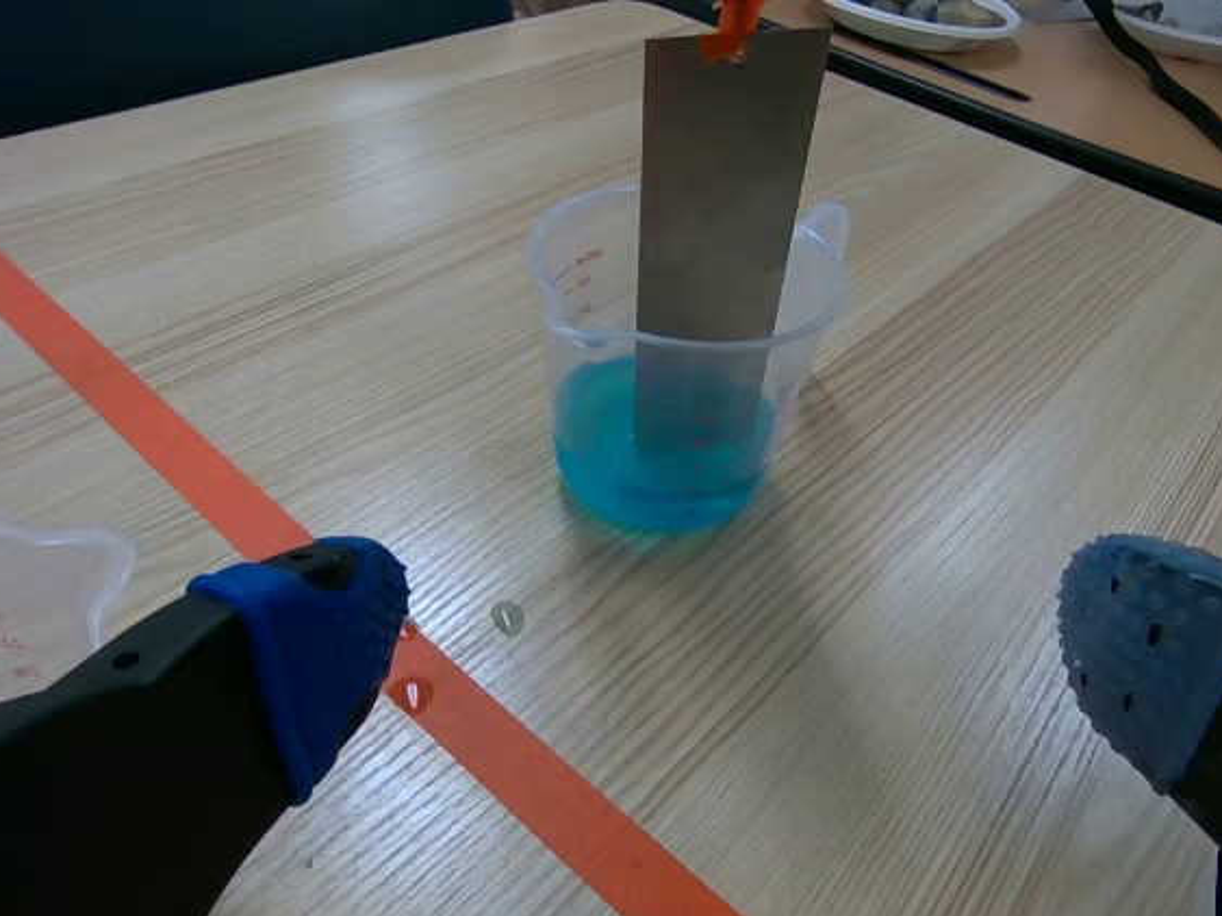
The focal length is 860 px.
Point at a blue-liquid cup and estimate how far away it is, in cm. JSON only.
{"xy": [667, 439], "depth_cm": 25.8}
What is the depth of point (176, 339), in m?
0.34
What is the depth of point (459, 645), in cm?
25.5
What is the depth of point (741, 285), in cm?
23.7
